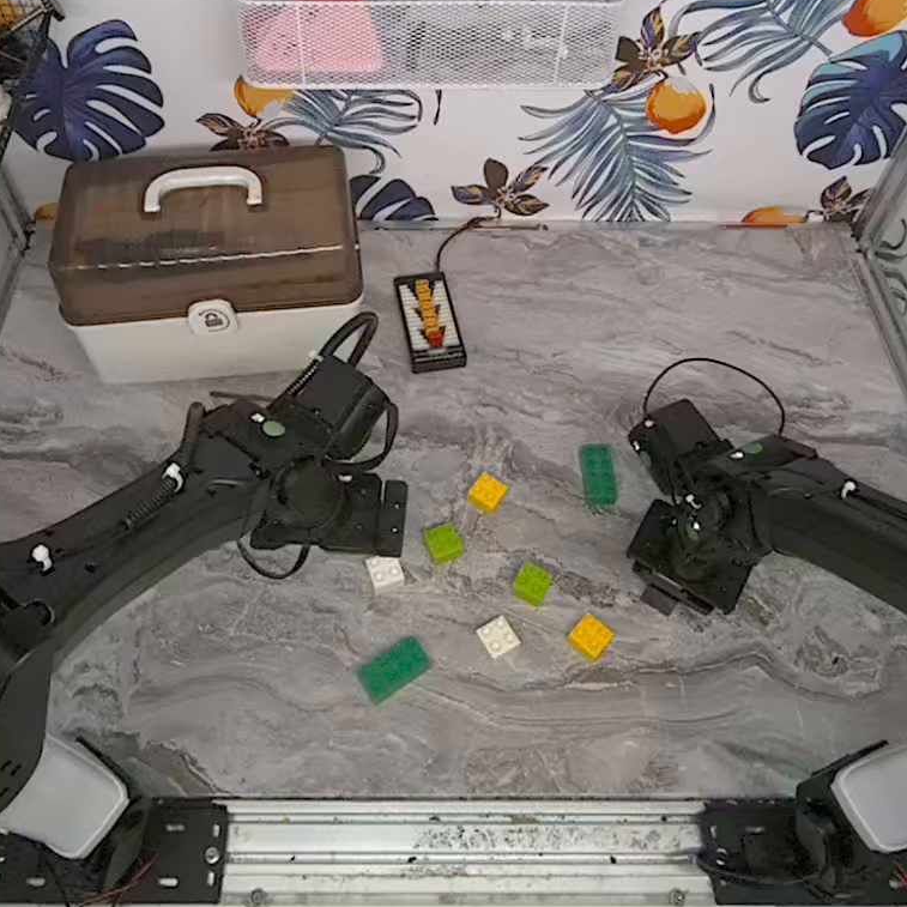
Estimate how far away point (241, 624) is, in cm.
88.7
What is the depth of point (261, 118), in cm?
114.9
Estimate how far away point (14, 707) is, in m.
0.437
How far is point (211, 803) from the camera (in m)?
0.789
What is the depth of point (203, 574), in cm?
92.7
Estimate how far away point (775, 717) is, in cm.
83.5
